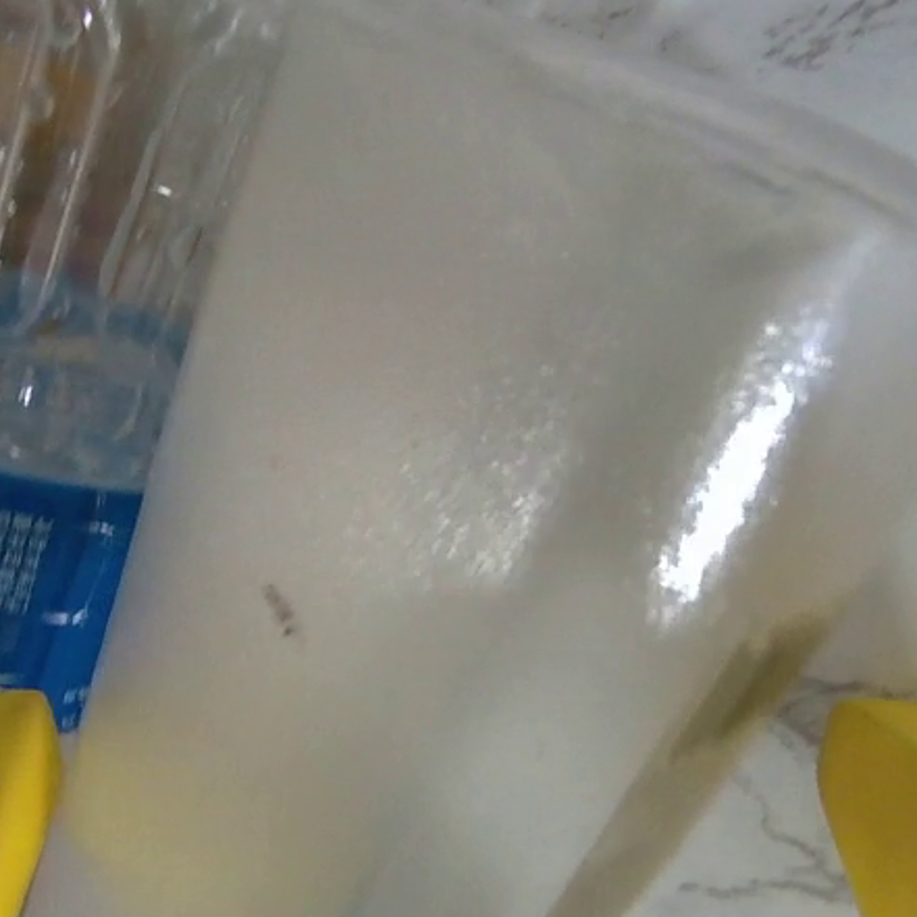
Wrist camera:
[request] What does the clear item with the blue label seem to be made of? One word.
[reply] Plastic
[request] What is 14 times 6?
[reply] 14 times 6 is 84.
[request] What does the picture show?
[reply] A close-up of a cloudy, translucent container between two yellow gripper tips, with a clear blue-labelled bottle beside it and a marble-patterned surface behind.
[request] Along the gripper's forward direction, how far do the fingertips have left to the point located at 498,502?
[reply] 0.6 inches.
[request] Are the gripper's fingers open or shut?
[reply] The gripper's fingers are apart, so it is open.
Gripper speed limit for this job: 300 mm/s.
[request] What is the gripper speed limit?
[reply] The gripper speed limit is 300 mm/s.
